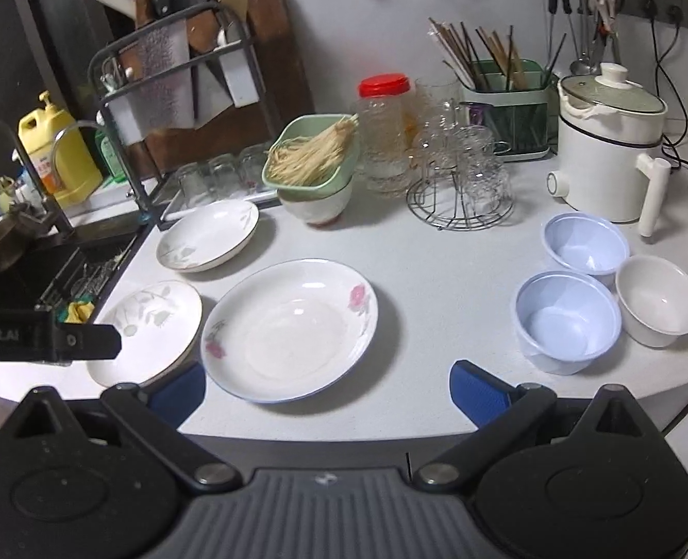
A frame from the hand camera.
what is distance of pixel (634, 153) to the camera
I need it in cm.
About 36.9 centimeters.

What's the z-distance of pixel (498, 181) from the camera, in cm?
About 44.7 centimeters.

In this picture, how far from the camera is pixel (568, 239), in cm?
About 44.0 centimeters.

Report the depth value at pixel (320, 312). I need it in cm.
About 43.9 centimeters.

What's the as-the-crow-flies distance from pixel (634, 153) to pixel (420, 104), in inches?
About 13.8 inches.

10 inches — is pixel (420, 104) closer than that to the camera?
No.

